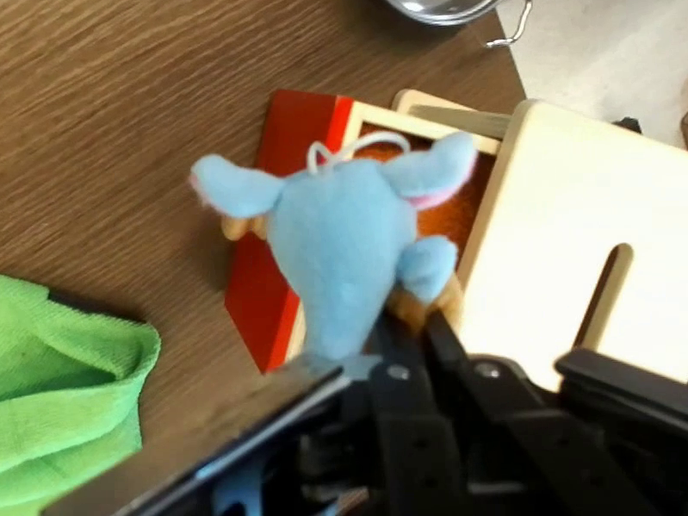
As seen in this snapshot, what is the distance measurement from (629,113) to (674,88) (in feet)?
0.36

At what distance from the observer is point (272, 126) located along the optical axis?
307 millimetres

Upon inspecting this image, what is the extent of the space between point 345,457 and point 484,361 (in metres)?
0.04

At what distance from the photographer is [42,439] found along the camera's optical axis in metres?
0.29

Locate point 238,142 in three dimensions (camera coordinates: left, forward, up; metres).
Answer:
(0.053, 0.318, 0.058)

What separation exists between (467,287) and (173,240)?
15.3 centimetres

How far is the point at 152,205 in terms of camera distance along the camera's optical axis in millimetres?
310

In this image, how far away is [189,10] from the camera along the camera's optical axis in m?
0.29

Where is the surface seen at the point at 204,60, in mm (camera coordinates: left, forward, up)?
(67, 300, 94)

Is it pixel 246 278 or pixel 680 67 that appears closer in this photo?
pixel 246 278

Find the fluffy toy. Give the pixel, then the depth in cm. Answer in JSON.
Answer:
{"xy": [346, 226], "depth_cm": 15.0}

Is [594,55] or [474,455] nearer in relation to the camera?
[474,455]

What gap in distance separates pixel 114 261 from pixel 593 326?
0.756ft

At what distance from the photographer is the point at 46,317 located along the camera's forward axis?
291 millimetres

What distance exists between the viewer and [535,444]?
10.1cm

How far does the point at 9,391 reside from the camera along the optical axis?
305mm

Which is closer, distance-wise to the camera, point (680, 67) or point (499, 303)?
point (499, 303)

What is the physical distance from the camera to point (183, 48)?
0.29m
